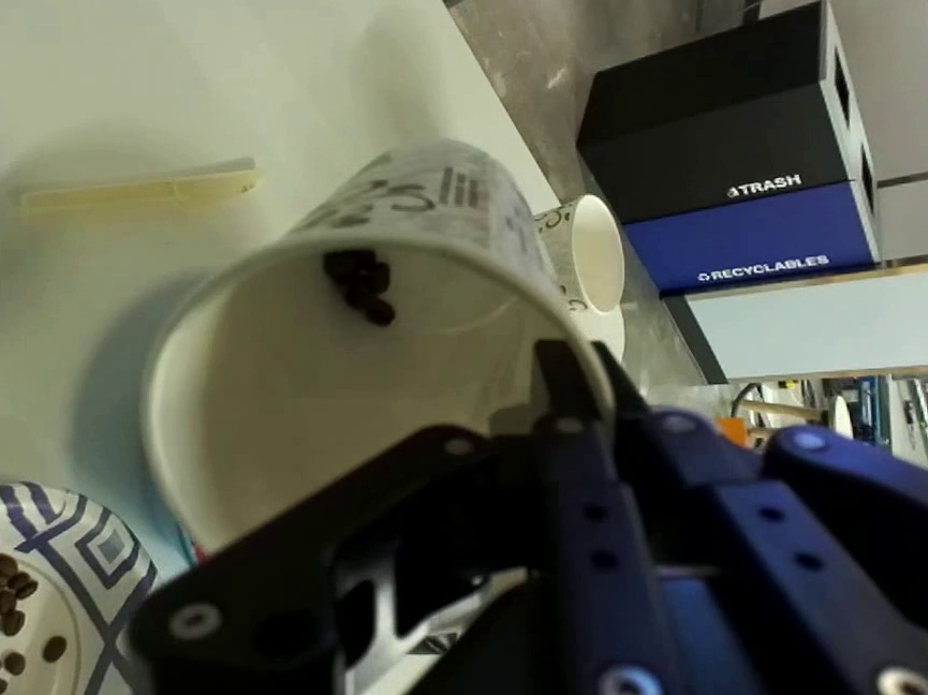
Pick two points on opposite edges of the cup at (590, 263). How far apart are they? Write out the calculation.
Actual size ~ 8.6 cm
Opposite edges: (569, 202), (607, 313)
Size in pixels = sqrt((607 - 569)**2 + (313 - 202)**2) = 117 px
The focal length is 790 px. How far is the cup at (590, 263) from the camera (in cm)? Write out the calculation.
Depth = focal length * actual size / size in pixels = 790 * 8.6 / 117 = 58.1 cm
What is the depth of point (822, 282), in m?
2.862
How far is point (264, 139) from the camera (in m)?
0.474
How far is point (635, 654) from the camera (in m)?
0.072
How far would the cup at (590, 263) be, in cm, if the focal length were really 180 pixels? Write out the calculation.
Depth = focal length * actual size / size in pixels = 180 * 8.6 / 117 = 13.2 cm
